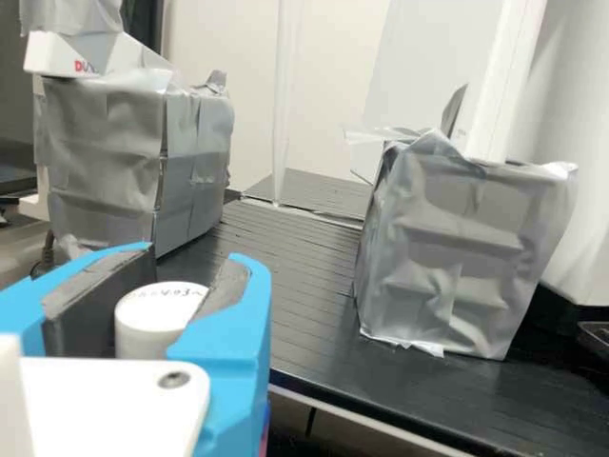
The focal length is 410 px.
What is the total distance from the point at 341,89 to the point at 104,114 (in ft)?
2.675

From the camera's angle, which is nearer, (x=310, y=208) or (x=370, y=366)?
(x=370, y=366)

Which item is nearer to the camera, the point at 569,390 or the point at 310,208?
the point at 569,390

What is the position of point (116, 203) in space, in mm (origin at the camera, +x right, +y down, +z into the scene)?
(-125, -16, 272)

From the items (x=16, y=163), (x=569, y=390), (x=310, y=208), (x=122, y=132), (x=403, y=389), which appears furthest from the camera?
(x=310, y=208)

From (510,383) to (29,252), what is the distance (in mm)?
371

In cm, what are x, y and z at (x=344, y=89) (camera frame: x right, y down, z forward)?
(8.8, -33.3, 99.9)

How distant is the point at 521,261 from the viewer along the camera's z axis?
22.5 cm

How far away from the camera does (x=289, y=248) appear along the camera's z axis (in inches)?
13.83

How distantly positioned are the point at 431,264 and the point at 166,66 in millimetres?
264

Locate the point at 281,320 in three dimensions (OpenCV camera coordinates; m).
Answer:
(-0.016, 0.054, 0.244)

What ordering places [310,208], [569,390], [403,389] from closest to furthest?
[403,389]
[569,390]
[310,208]

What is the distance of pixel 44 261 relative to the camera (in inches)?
13.85

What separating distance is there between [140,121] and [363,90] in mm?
812

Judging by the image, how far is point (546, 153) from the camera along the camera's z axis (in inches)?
10.37

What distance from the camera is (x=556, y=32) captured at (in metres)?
0.264

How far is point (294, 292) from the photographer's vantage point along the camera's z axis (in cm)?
28.0

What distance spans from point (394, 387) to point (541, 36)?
24.2 centimetres

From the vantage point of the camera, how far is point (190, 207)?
0.306 m

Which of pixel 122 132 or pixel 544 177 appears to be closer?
pixel 544 177

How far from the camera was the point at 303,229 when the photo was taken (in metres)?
0.406

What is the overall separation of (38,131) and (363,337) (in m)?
0.258

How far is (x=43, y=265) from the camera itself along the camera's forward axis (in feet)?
1.154
